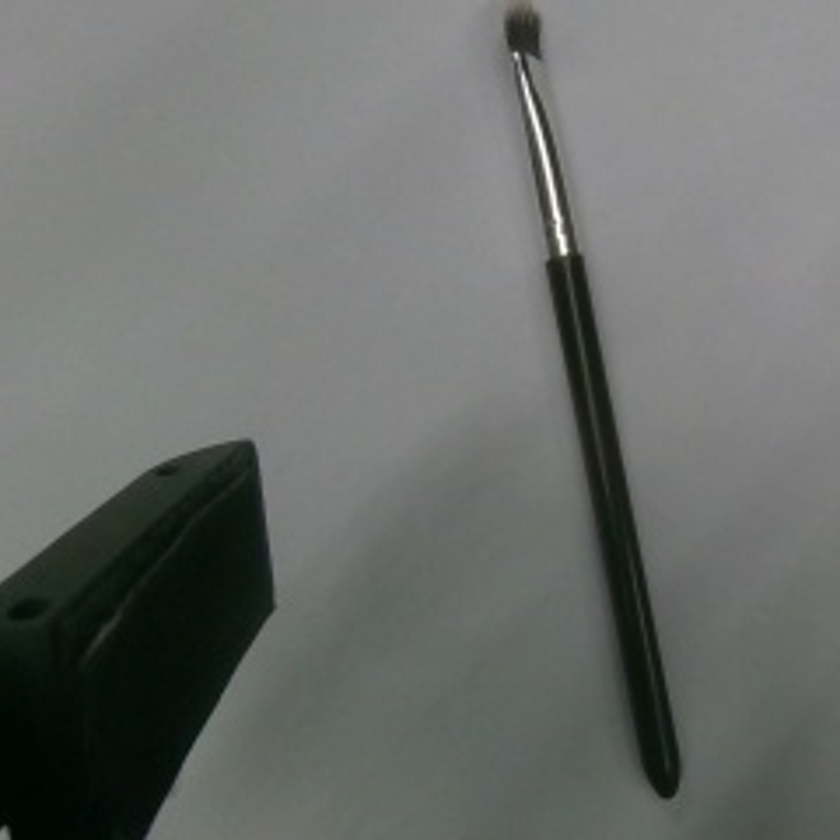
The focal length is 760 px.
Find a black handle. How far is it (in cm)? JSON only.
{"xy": [568, 271], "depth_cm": 14.9}
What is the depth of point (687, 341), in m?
0.152
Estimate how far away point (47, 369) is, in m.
0.144
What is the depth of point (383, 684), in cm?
14.4
